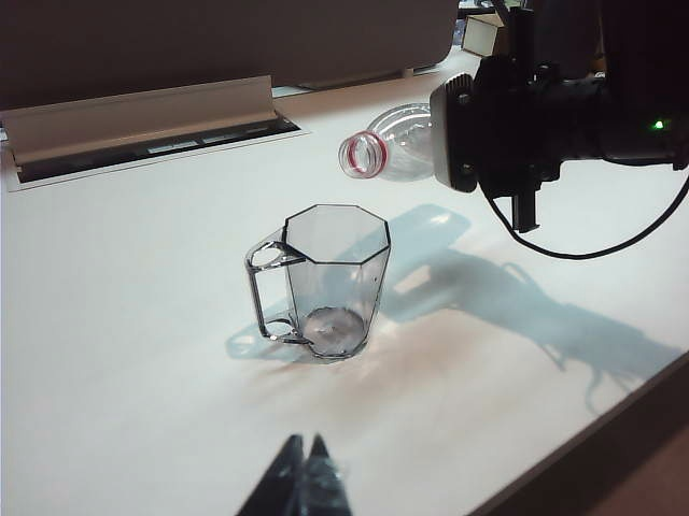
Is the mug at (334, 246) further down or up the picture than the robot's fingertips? up
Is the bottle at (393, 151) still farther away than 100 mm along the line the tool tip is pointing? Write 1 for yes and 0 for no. 1
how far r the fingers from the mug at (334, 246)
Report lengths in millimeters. around 292 mm
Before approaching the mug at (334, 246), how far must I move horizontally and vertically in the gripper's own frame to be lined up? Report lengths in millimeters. 9 mm left; 98 mm down
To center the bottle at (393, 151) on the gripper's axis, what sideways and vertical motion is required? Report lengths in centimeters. 3.7 cm right; 2.9 cm down
